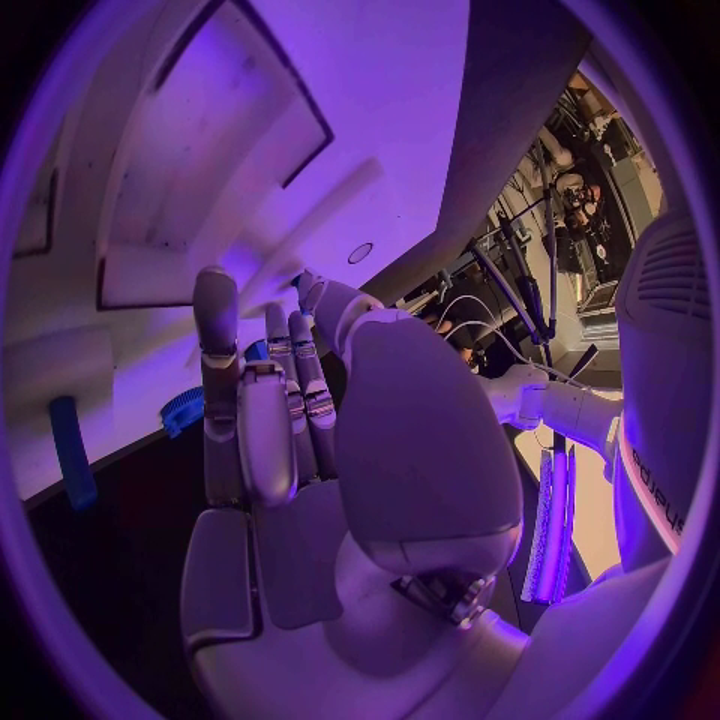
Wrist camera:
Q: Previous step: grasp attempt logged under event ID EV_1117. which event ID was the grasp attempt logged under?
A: EV_1117
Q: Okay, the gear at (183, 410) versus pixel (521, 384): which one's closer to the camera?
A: gear at (183, 410)
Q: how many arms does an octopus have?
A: An octopus has eight arms.
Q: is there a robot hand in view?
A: Yes, there is.
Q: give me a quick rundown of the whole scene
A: A wide-angle wrist view shows a robot hand with its fingers reaching over a dark surface, under purple light. A few small parts sit past the fingers near a pale panel. Off to the right there's a robot body, a glowing light strip and a cluttered room in the background.
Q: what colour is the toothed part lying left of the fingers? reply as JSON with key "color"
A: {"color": "blue"}
